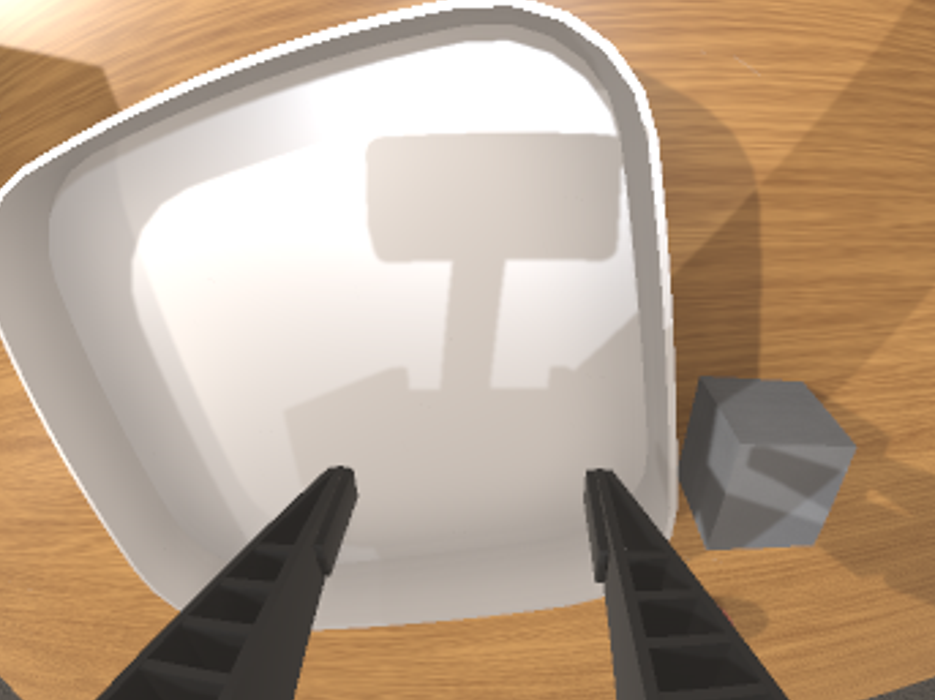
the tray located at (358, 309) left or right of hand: Left
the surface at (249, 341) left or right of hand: Left
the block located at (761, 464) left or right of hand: Right
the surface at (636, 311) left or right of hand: Right
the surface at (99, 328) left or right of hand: Left
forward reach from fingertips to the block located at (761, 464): 5 cm
